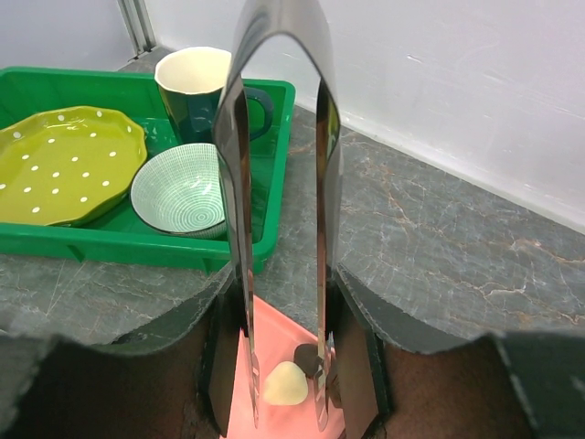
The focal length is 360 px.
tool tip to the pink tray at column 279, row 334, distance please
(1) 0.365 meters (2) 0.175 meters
2
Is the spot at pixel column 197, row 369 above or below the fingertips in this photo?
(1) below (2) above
1
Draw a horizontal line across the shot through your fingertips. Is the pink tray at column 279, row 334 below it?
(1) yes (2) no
1
